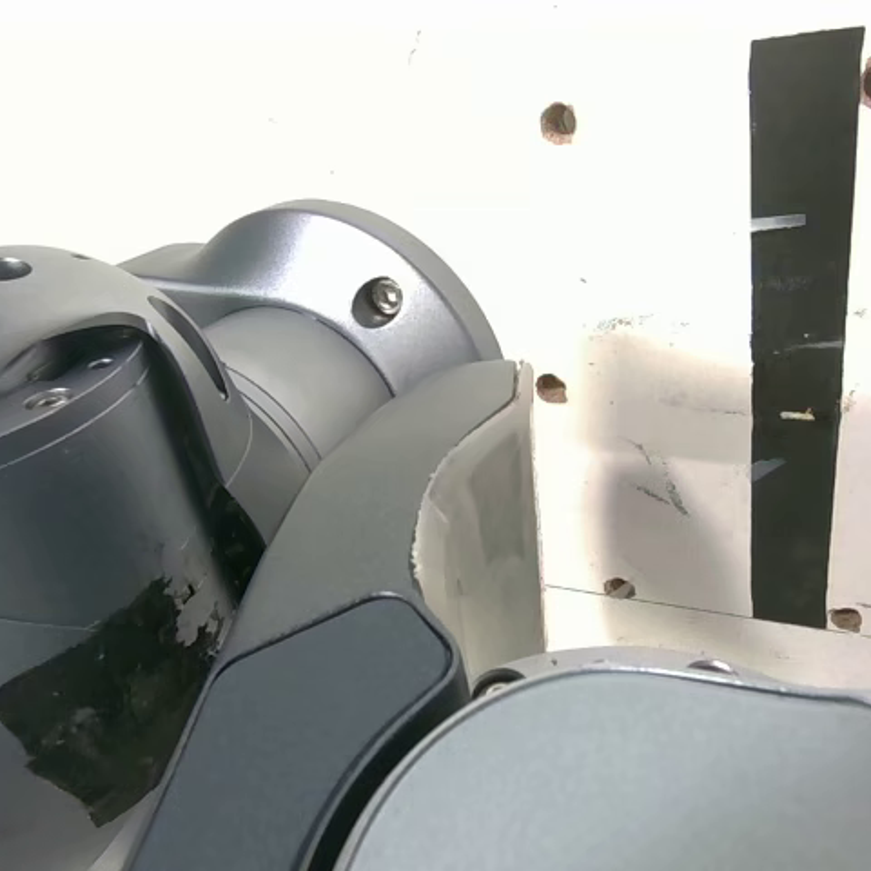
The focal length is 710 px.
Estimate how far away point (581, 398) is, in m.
0.194
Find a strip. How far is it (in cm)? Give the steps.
Location: (802, 327)
Edge pixels: (751, 323), (845, 328)
Span in pixels = sqrt((845 - 751)^2 + (328 - 323)^2) = 94 px
Real span: about 2.1 cm
Distance = focal length * real span / span in pixels = 710 * 2.1 / 94 = 15.9 cm
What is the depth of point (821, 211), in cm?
14.9
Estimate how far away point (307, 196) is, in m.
0.193
